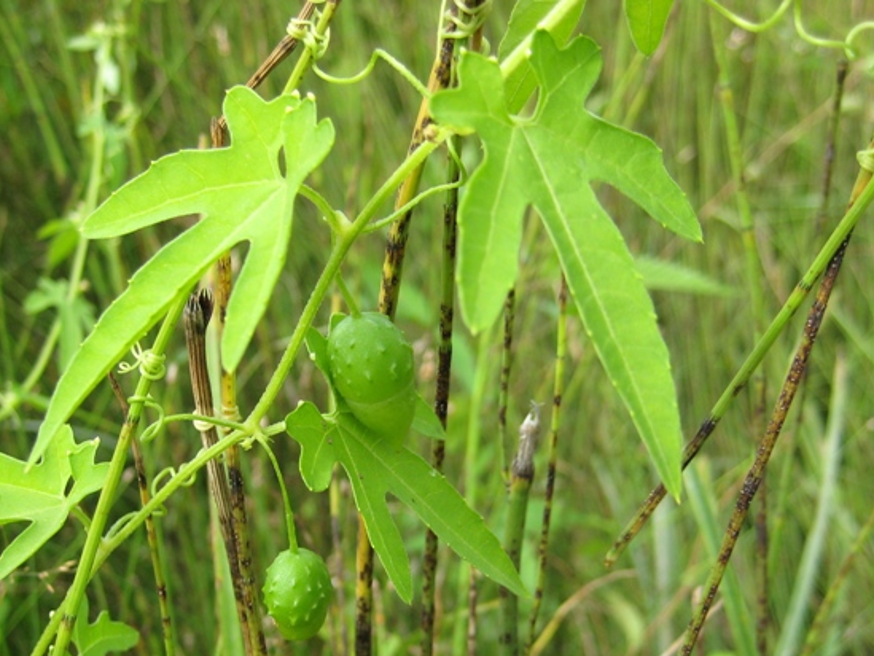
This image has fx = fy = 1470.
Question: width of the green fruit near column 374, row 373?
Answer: around 1.2 cm

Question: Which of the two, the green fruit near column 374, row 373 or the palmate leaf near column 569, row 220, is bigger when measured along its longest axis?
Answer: the palmate leaf

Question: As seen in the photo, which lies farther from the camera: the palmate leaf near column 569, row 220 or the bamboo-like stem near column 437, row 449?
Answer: the bamboo-like stem

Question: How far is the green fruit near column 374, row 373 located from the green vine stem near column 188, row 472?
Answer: around 3.4 cm

